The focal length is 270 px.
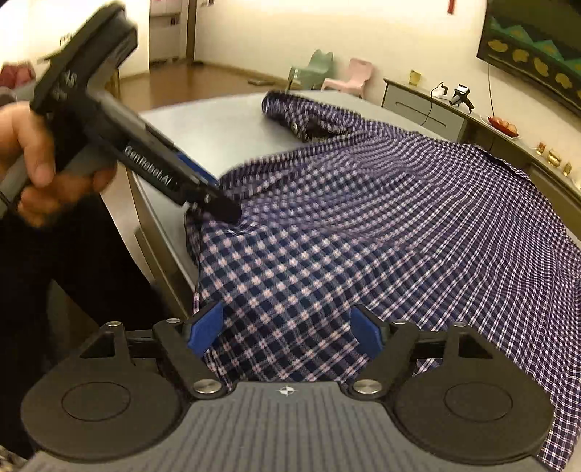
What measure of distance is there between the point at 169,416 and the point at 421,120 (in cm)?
204.1

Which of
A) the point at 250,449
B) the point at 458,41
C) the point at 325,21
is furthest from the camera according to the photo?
the point at 325,21

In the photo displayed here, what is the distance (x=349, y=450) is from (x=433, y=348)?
48mm

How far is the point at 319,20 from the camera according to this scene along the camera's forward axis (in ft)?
6.525

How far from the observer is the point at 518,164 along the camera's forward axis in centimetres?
127.2

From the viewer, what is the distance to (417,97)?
1.545m

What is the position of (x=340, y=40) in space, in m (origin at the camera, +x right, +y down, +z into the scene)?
(0.465, -1.925, 1.991)

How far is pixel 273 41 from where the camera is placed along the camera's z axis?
8.103ft

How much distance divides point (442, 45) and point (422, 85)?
409 millimetres

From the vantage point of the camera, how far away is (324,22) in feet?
6.461

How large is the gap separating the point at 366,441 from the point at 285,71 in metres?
3.239

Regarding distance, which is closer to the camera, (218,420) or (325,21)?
(218,420)

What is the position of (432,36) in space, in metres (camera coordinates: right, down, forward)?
(1.098, -1.619, 1.419)

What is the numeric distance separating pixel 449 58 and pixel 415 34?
0.343 metres

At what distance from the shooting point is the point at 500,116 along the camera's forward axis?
1.363 metres

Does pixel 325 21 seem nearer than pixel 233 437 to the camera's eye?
No

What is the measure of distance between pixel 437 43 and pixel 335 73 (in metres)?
1.062

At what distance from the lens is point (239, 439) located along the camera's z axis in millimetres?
45

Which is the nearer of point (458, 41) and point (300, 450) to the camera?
point (300, 450)

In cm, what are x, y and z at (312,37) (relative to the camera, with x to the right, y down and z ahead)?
(22.6, -210.0, 215.3)

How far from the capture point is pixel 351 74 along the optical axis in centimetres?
208.6

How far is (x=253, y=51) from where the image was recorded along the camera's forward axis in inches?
108.38

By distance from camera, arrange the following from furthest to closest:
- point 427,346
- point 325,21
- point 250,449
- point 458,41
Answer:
point 325,21 > point 458,41 > point 427,346 > point 250,449
